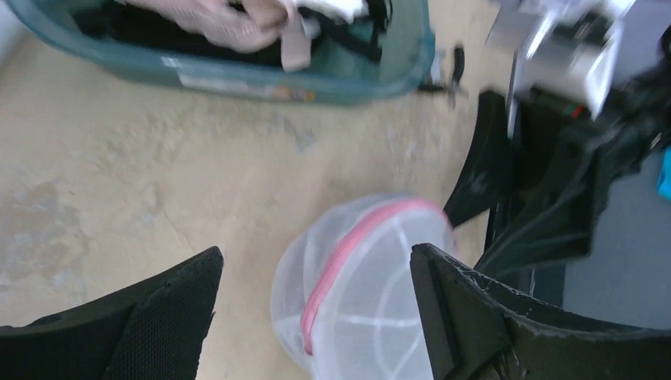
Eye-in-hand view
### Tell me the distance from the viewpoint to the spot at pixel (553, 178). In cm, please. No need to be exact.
The camera is 21 cm from the spot at pixel (553, 178).

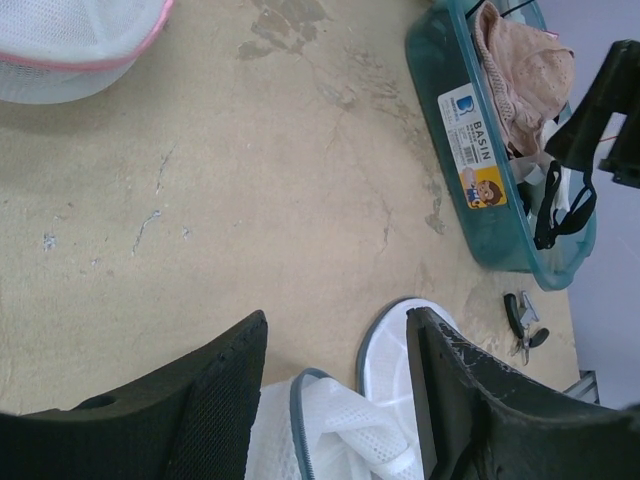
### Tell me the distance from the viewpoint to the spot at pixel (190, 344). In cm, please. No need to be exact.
The camera is 27 cm from the spot at pixel (190, 344).

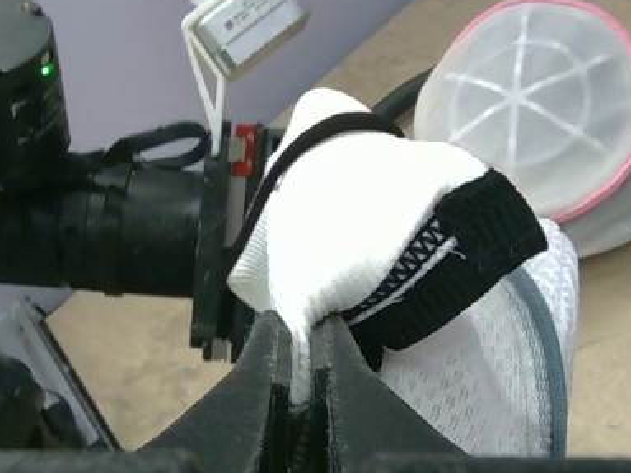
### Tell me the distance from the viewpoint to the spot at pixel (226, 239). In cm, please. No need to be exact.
The camera is 28 cm from the spot at pixel (226, 239).

